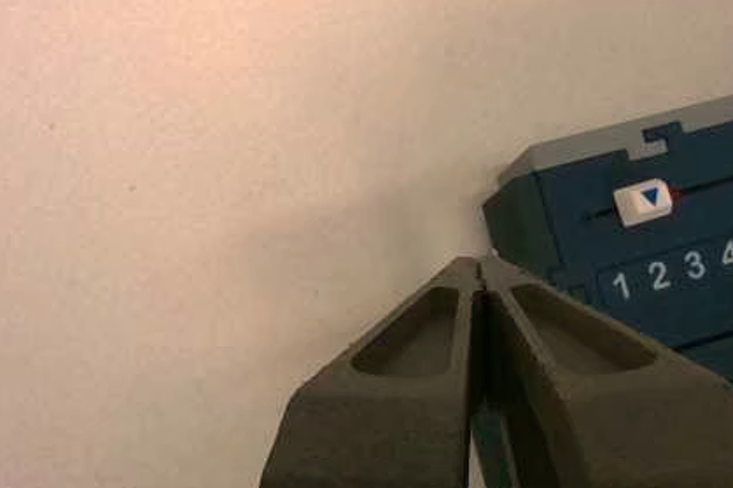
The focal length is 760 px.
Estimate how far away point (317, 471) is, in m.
0.061
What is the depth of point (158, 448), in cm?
33.8
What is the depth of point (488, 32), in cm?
39.1
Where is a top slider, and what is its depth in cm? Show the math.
Position in the image: (648, 200)
Edge pixels: (615, 210), (671, 194)
Span in the image = sqrt((671 - 615)**2 + (210 - 194)**2) = 58 px
Physical span ~ 2.1 cm
Distance = focal length * physical span / span in the image = 760 * 2.1 / 58 = 27.5 cm
